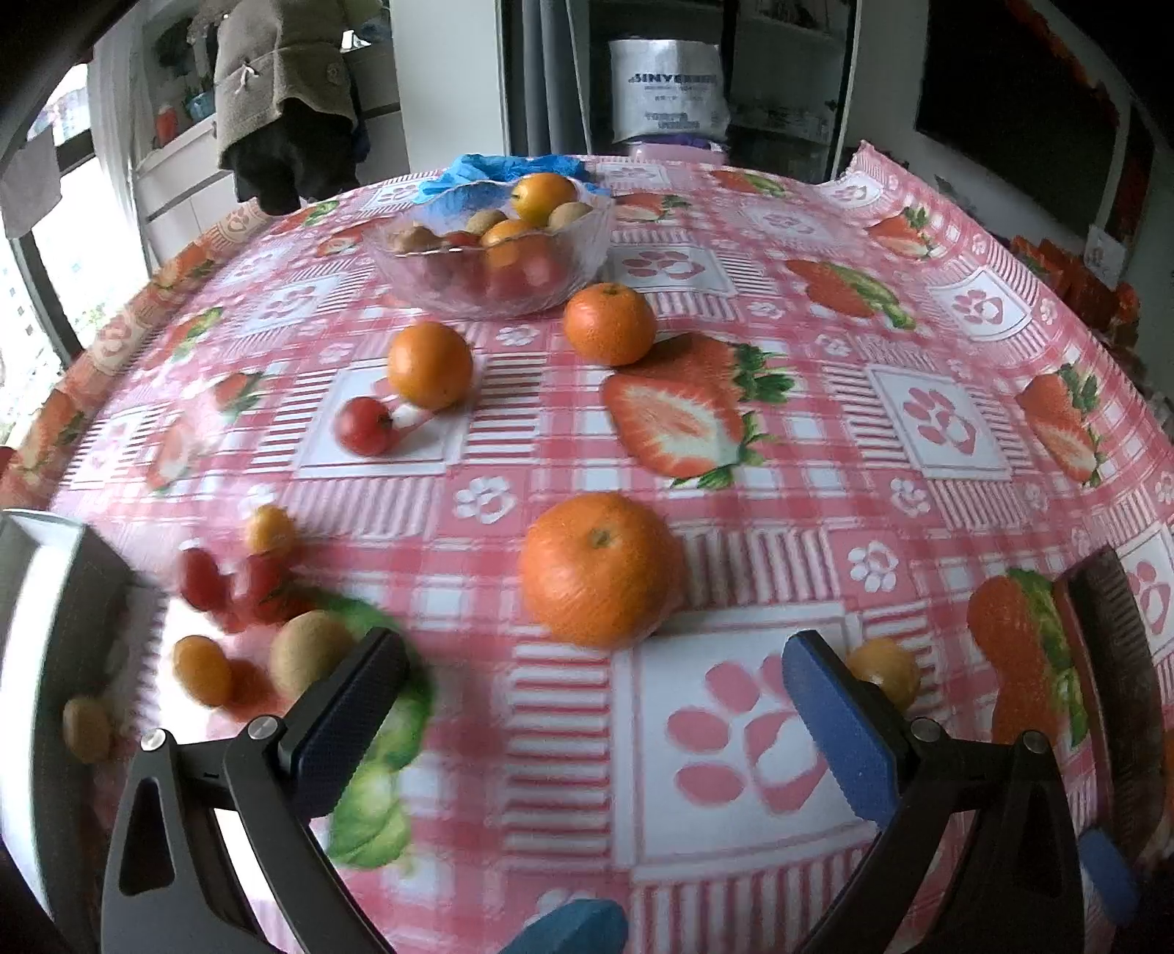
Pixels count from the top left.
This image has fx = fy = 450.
(1) If I drag the kumquat straight away from the red tomato at (364, 424), which way does it move in the image, right or left?
Solution: right
(2) If a cursor moved straight across the picture from left to right, would it pass the red tomato at (364, 424) before the kumquat?
Solution: yes
(3) If the arm drove the camera straight at either of the red tomato at (364, 424) or the kiwi at the same speed, which would leave more time to stop before impact?
Solution: the red tomato
(4) For the kiwi to come early in a sideways sweep across the picture, which side should the sweep start on, right or left?
Solution: left
(5) In a camera frame with z pointing forward, is the z-offset from the kiwi to the red tomato at (364, 424) positive or negative?
Solution: positive
(6) If the large orange at (599, 569) slides right in the image, does the sideways gap between it and the kiwi get smaller?
Solution: no
